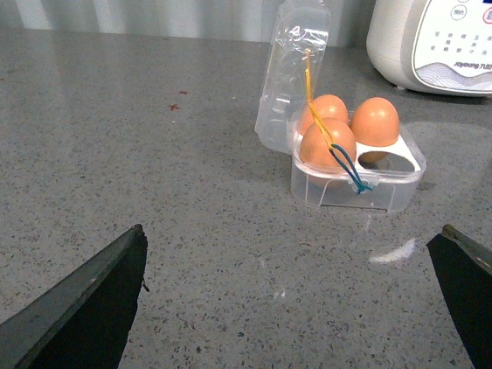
Want the box at column 356, row 191 closer to the image centre? Push it from which side, right or left? Answer: Right.
Which side of the white appliance at column 454, row 23 is its near side to the gripper, right or left, as the camera sees it? Answer: Left.
